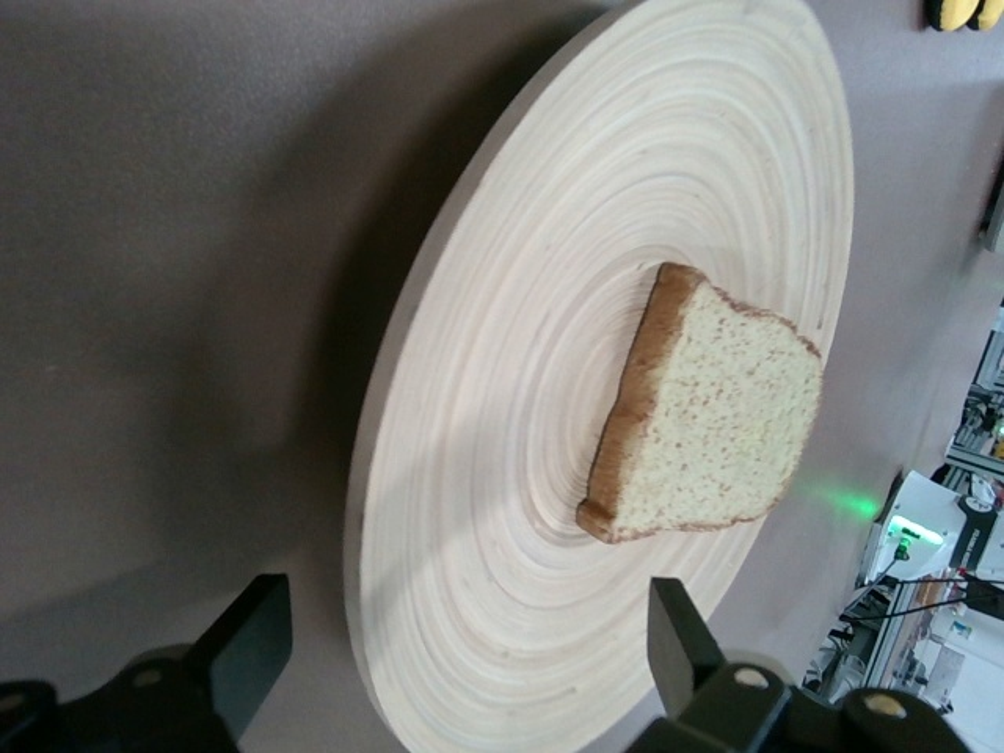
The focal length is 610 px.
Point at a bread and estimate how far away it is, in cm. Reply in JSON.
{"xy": [709, 424], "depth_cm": 27.9}
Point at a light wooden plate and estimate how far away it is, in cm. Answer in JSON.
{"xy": [681, 134], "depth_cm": 21.4}
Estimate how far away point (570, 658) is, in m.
0.271
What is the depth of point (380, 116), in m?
0.156
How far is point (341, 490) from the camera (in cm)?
18.5
